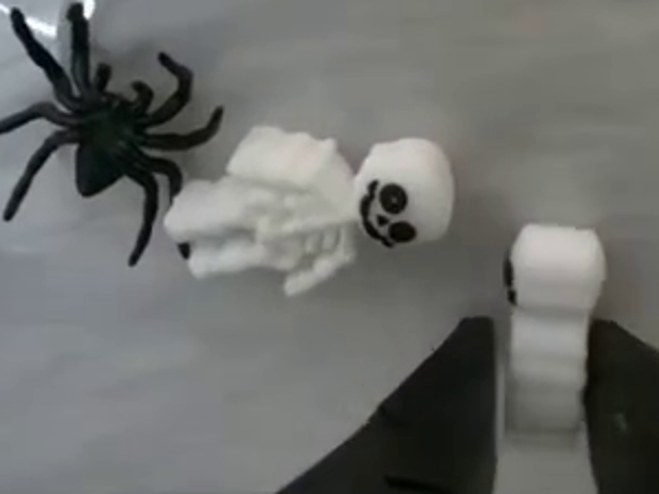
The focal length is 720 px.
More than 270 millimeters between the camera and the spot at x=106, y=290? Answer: No
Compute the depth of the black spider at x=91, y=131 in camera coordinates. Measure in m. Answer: 0.096 meters
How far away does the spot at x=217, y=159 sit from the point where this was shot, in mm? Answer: 98 millimeters
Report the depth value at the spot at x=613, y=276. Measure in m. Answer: 0.099 meters
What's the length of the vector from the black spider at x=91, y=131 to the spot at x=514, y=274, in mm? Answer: 57 millimeters
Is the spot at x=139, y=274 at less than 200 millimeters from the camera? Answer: Yes
